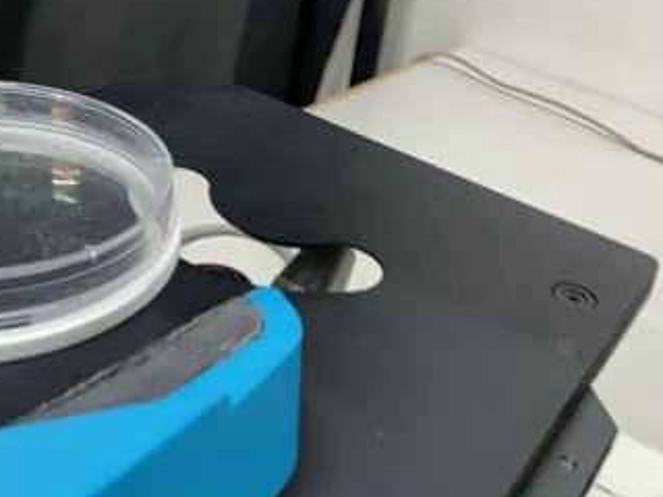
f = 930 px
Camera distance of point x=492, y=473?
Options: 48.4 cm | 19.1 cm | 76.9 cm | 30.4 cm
19.1 cm
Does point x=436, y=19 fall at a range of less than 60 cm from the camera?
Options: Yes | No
No
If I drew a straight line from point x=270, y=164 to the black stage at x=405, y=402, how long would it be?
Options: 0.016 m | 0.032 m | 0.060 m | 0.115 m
0.115 m
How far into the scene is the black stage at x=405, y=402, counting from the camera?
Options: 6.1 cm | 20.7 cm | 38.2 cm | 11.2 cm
20.7 cm
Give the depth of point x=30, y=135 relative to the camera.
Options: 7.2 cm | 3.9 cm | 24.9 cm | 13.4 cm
24.9 cm
